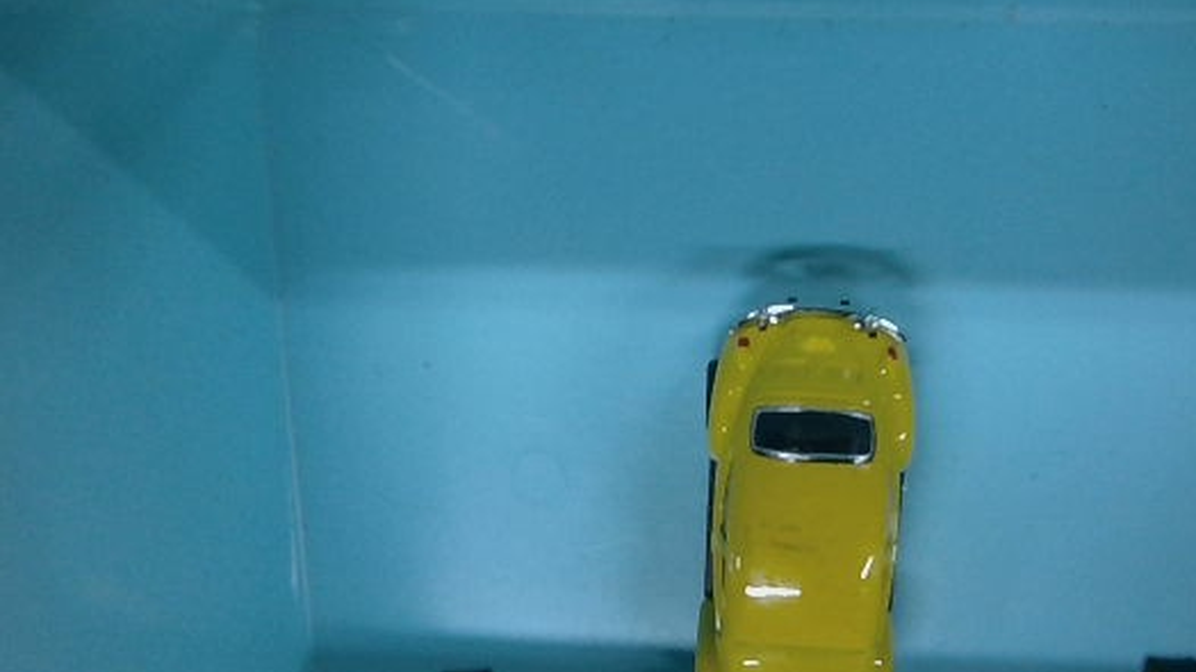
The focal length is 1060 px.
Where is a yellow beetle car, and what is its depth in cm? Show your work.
Position in the image: (812, 406)
Edge pixels: (709, 517), (898, 526)
Apparent span = √((898 - 709)² + (526 - 517)²) = 189 px
True span ≈ 4.0 cm
Depth = focal length · true span / apparent span = 1060 · 4.0 / 189 = 22.4 cm
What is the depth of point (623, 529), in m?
0.26
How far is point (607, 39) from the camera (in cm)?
22.7
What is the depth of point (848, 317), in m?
0.23
